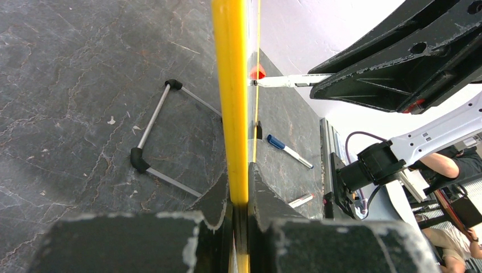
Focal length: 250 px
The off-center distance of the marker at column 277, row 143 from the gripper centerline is 6.4 centimeters right.
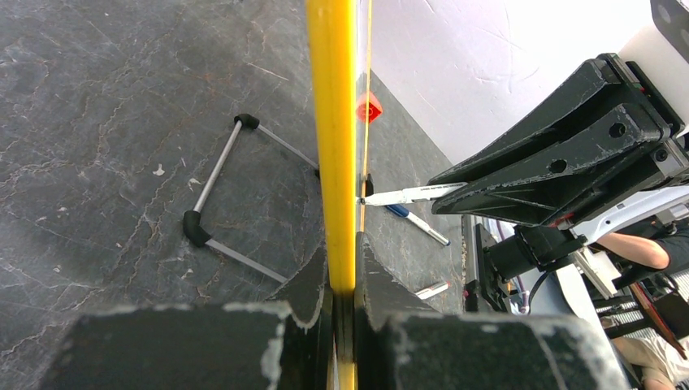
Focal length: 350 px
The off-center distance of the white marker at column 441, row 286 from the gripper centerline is 11.6 centimeters right.
